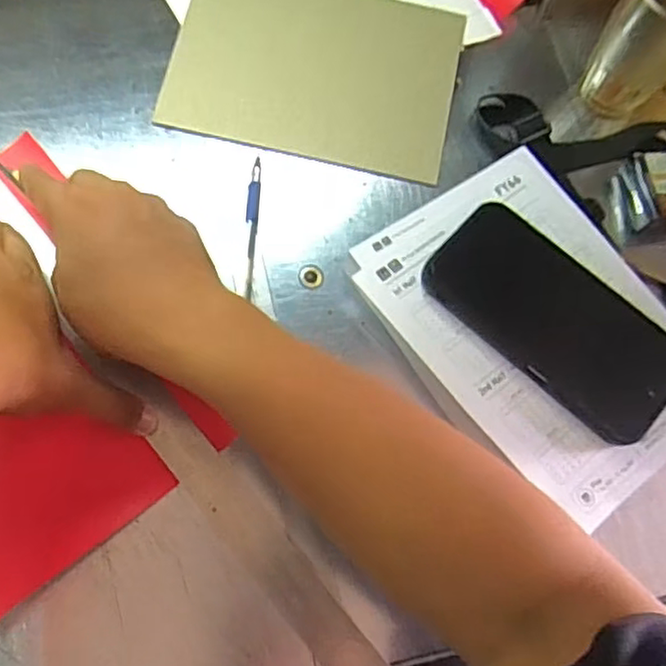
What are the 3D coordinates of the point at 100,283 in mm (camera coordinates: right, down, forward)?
(-119, -25, 320)

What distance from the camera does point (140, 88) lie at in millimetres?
464

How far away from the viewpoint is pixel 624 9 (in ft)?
1.467

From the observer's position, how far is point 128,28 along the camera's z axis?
0.478 meters

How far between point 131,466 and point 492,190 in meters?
0.295

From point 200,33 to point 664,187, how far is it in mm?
344

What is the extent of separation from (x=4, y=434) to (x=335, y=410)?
0.183 meters

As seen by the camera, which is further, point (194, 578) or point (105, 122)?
point (105, 122)

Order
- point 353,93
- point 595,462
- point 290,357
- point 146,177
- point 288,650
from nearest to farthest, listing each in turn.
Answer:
point 290,357 → point 288,650 → point 595,462 → point 146,177 → point 353,93

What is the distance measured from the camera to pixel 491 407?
39.8 cm

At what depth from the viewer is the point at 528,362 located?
0.406 m

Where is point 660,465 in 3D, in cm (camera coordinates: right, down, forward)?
(19.6, 8.1, 40.1)

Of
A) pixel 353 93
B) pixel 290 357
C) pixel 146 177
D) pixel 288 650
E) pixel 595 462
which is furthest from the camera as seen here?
pixel 353 93

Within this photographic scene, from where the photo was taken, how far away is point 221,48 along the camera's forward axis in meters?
0.485

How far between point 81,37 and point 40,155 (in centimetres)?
10.4

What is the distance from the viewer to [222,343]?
31.9 cm

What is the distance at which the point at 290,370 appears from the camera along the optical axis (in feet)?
1.031

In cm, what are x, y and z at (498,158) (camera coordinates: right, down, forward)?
(11.2, -11.8, 46.4)

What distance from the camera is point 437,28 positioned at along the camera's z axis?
51.5cm

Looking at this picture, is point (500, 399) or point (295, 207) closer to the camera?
point (500, 399)

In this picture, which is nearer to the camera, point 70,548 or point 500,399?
point 70,548

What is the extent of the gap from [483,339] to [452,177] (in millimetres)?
126

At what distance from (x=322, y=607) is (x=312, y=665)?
32 mm
